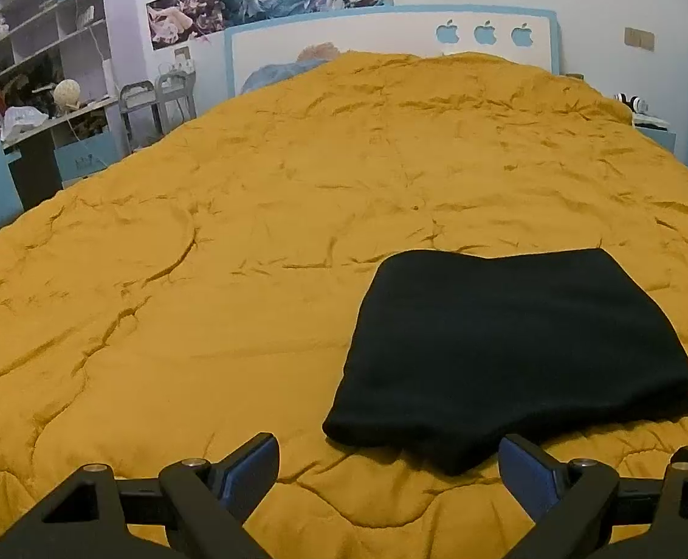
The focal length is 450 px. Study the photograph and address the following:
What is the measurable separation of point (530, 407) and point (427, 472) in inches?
2.64

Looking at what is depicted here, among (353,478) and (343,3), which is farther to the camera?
(343,3)

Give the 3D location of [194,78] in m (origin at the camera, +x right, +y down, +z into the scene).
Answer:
(-0.766, -1.025, 2.050)

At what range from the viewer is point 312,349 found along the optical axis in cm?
34.0

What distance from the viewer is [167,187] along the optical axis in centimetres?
86.6

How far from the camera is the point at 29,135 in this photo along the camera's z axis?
1.794 meters

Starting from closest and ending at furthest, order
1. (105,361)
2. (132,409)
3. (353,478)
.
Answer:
(353,478) → (132,409) → (105,361)

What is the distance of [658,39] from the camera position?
1.587 meters

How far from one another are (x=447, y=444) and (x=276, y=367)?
0.473ft

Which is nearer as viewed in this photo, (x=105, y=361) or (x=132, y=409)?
(x=132, y=409)

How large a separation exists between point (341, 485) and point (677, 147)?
248.1 centimetres

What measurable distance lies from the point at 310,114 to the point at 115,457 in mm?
1263

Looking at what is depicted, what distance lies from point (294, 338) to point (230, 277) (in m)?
0.179

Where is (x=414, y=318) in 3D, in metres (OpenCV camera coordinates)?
(0.052, 0.028, 0.329)

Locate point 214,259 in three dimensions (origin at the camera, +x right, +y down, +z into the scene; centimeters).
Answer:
(-16.5, -2.8, 56.4)

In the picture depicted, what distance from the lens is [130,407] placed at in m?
0.275

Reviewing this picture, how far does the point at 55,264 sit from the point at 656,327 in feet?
2.533

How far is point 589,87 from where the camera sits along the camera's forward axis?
1.460 m

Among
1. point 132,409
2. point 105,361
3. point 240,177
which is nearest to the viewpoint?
point 132,409

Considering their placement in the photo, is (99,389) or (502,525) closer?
(502,525)

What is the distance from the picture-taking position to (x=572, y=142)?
0.940 meters

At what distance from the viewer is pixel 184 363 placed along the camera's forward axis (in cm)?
33.0

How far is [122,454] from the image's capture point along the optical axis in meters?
0.236
